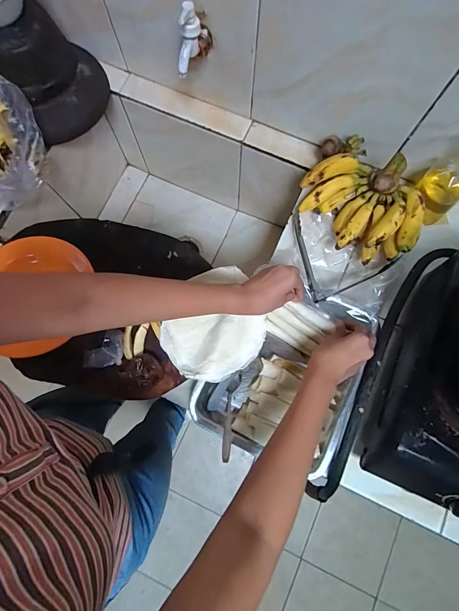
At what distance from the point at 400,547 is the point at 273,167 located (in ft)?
4.719

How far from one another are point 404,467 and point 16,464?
478 millimetres

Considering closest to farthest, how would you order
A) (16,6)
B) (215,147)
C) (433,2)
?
1. (433,2)
2. (16,6)
3. (215,147)

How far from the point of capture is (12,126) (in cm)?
58.0

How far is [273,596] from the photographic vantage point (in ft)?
3.702

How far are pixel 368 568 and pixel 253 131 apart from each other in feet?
4.814

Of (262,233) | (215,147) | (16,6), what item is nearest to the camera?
(16,6)

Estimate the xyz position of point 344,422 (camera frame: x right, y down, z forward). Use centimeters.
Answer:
(18.8, 19.1, 51.1)

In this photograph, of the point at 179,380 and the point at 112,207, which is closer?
the point at 179,380

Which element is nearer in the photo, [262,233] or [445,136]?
[445,136]

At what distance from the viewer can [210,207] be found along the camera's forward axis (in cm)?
93.4

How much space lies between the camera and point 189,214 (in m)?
0.940

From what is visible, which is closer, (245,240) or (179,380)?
(179,380)

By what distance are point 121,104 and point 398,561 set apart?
68.14 inches

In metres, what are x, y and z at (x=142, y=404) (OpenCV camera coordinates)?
(-0.341, 0.391, 1.239)

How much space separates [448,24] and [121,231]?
0.566m

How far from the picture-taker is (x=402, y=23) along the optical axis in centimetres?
41.7

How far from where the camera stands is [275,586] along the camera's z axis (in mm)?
1143

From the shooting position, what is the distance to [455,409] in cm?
44.0

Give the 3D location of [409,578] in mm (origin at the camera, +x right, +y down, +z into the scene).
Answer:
(654, 991, 1142)

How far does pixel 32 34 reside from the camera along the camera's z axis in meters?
0.532

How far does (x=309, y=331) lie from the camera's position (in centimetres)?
54.7

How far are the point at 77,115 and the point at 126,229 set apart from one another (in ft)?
0.885
